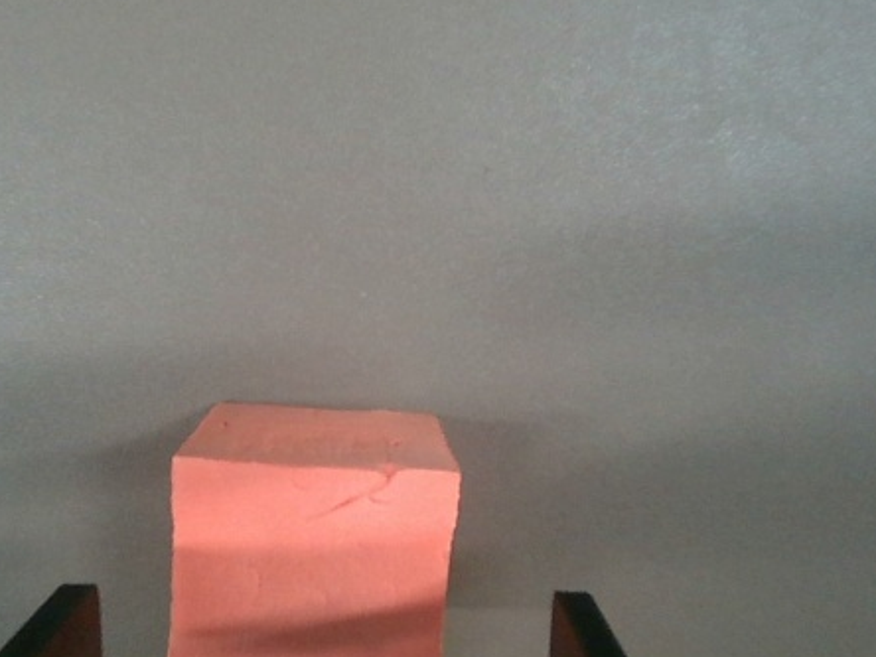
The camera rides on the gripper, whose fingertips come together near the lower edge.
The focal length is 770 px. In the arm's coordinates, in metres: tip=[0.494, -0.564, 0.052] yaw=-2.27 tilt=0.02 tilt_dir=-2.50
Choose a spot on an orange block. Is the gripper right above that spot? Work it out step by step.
Orange block: pixel (314, 515)
Where the gripper would land: (328, 623)
Error right in the picture ≈ -0.002 m
Error up in the picture ≈ 0.024 m
Picture right, in the arm's axes = (cos(yaw), sin(yaw)) = (cos(-2.27), sin(-2.27)) = (-0.644, -0.765)
Picture up, in the arm's axes = (-sin(yaw), cos(yaw)) = (0.765, -0.644)
Move = error right × picture right + error up × picture up = -0.002 × (-0.644, -0.765) + 0.024 × (0.765, -0.644) = (0.020, -0.014) m
Goal = tip + move = (0.494, -0.564) + (0.020, -0.014) = (0.514, -0.578) m
Length of the move = √(0.020² + (-0.014)²) = 0.024 m
Lined up (within 0.02 m)? 0.024 ≥ 0.02, so no
